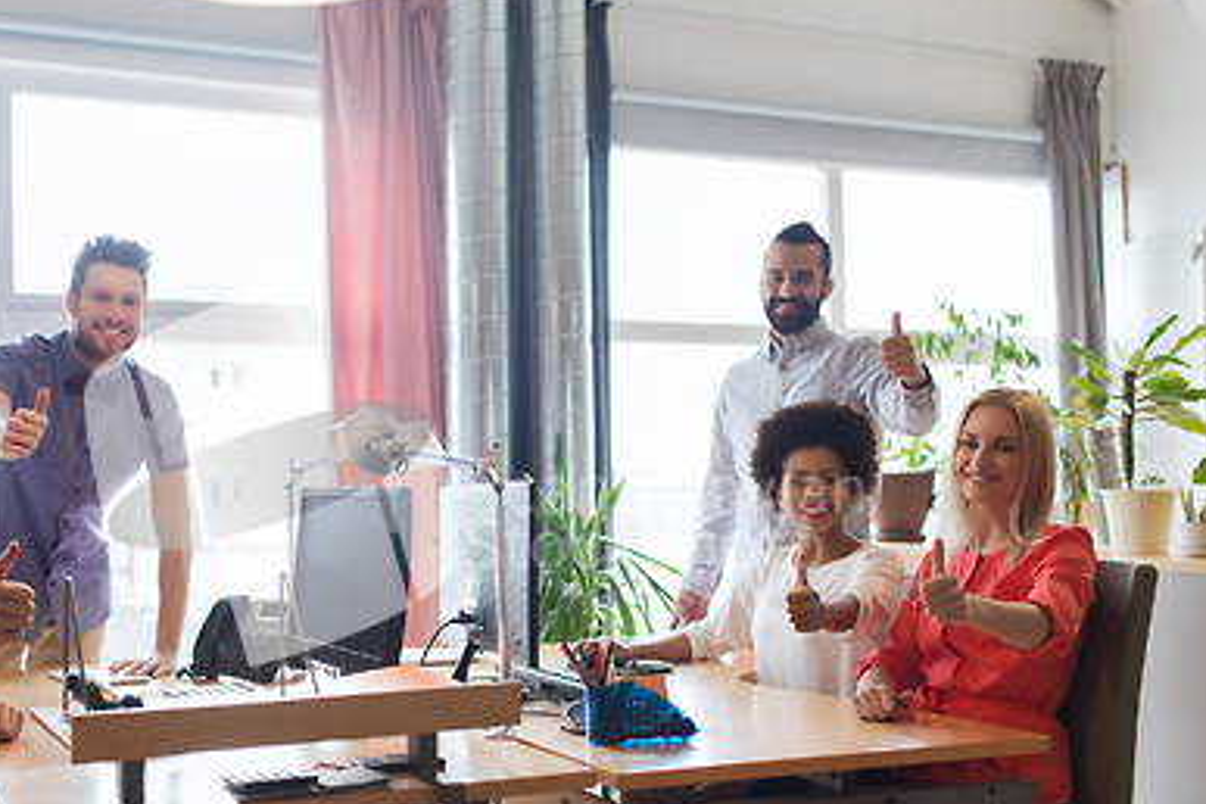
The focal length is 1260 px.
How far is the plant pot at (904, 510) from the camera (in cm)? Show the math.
Opposite edges: (904, 472), (904, 541)
True span: about 20.7 cm
Span in pixels = 541 - 472 = 69 px
Distance = focal length * true span / span in pixels = 1260 * 20.7 / 69 = 378.0 cm
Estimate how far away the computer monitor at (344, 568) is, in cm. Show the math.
Opposite edges: (354, 487), (349, 672)
True span: about 30.3 cm
Span in pixels = sqrt((354 - 349)^2 + (672 - 487)^2) = 185 px
Distance = focal length * true span / span in pixels = 1260 * 30.3 / 185 = 206.4 cm
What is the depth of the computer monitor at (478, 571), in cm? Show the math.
Opposite edges: (512, 479), (515, 662)
True span: about 29.2 cm
Span in pixels = sqrt((515 - 512)^2 + (662 - 479)^2) = 183 px
Distance = focal length * true span / span in pixels = 1260 * 29.2 / 183 = 201.0 cm
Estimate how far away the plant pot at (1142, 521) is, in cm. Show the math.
Opposite edges: (1100, 492), (1175, 492)
True span: about 18.9 cm
Span in pixels = 1175 - 1100 = 75 px
Distance = focal length * true span / span in pixels = 1260 * 18.9 / 75 = 317.5 cm
